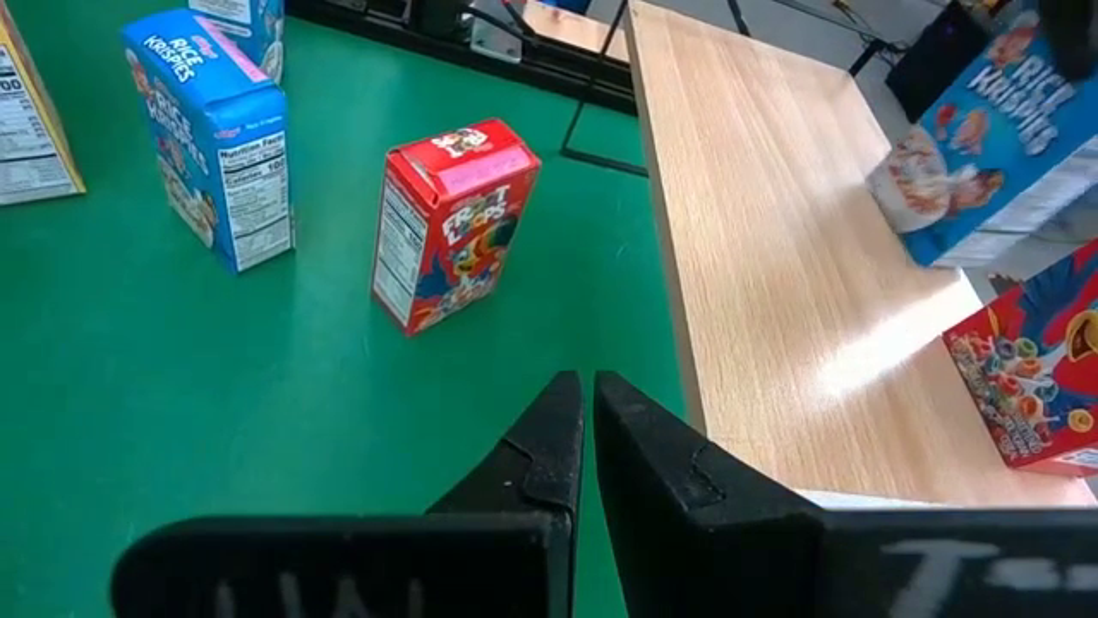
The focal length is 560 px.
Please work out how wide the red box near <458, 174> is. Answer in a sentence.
It's about 7.7 centimetres across.
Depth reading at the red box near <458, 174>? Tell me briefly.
Roughly 27.2 centimetres from the viewpoint.
